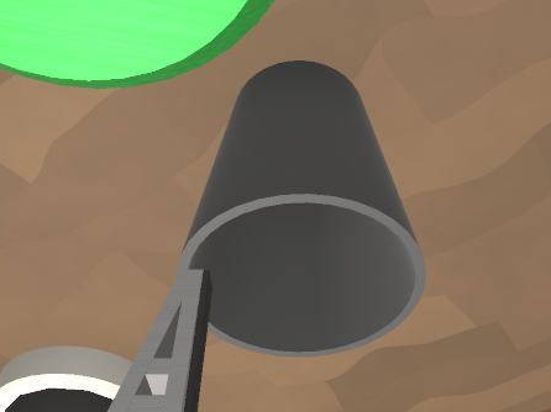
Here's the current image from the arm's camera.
[request] Determine how far the end effector tips are from the cup.
[reply] 10.9 centimetres
[request] How far in front of the tool tip does pixel (94,185) sit along the tool axis, ignoring sideways offset?
[reply] 11.7 centimetres
[request] Quick sanity check: is pixel (382,117) closer than 20 centimetres to the end effector tips? Reply YES or NO.
[reply] YES
[request] Pixel (94,185) — left of the gripper or not? Reply YES or NO.
[reply] YES
